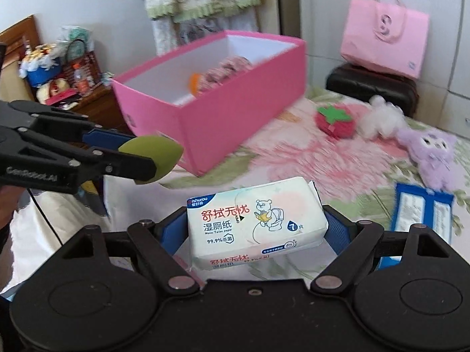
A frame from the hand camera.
Q: If I exchange the positions of the purple plush and the wet wipes pack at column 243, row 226, which way does the wet wipes pack travel in this photo, right or left?
A: Right.
Q: Were the wrist camera rolled upside down about its lens axis, would the purple plush show up to the left or right of the wet wipes pack?
A: Left.
